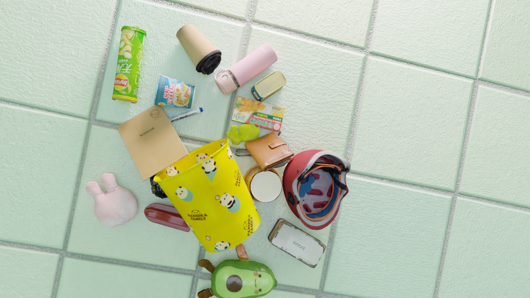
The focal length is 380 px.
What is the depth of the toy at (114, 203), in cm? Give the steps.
Edge pixels: (101, 175), (127, 222)
Real size across the view ≈ 15.8 cm
Apparent size = √((127 − 101)² + (222 − 175)²) = 54 px
Depth = focal length × real size / apparent size = 380 × 15.8 / 54 = 111.2 cm
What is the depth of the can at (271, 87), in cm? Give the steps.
Edge pixels: (253, 96), (284, 76)
Real size across the view ≈ 11.3 cm
Apparent size = √((284 − 253)² + (96 − 76)²) = 37 px
Depth = focal length × real size / apparent size = 380 × 11.3 / 37 = 116.1 cm
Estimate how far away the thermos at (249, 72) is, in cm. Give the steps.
Edge pixels: (218, 87), (274, 50)
Real size across the view ≈ 20.6 cm
Apparent size = √((274 − 218)² + (87 − 50)²) = 67 px
Depth = focal length × real size / apparent size = 380 × 20.6 / 67 = 116.8 cm
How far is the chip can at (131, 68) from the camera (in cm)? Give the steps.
Edge pixels: (134, 26), (124, 101)
Real size across the view ≈ 22.1 cm
Apparent size = √((134 − 124)² + (101 − 26)²) = 76 px
Depth = focal length × real size / apparent size = 380 × 22.1 / 76 = 110.5 cm
